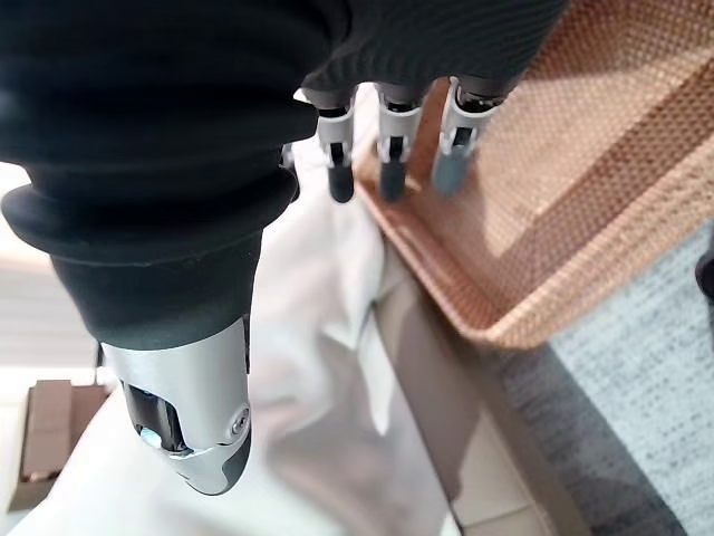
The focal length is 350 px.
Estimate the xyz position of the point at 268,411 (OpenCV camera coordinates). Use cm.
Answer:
(-6.4, 10.9, 30.4)

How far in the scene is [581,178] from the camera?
0.369 m

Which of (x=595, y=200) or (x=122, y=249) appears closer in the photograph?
(x=122, y=249)

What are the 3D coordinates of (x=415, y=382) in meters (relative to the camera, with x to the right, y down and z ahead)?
(0.073, 0.096, 0.350)

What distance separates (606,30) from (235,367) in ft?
1.667

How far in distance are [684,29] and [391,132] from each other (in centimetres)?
38.5

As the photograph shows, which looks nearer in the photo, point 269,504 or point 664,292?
point 269,504

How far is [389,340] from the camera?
383 mm

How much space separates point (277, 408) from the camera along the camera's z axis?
308mm

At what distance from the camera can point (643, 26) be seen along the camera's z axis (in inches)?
13.55

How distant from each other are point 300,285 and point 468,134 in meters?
0.269

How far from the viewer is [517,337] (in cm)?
31.5

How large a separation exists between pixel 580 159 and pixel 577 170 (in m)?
0.012

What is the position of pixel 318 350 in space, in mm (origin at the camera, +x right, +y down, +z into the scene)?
(-24, 64, 350)

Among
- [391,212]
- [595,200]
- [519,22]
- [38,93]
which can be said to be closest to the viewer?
[38,93]

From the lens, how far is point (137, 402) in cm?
7.5

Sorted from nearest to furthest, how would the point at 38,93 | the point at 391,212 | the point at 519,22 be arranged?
the point at 38,93 < the point at 519,22 < the point at 391,212

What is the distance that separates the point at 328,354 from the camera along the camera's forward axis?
13.88 inches

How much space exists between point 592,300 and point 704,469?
0.223 meters

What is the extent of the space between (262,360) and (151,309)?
0.916 ft

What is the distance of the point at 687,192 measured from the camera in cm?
25.5

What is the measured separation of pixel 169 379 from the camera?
7.2 centimetres

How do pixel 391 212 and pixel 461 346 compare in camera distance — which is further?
pixel 391 212
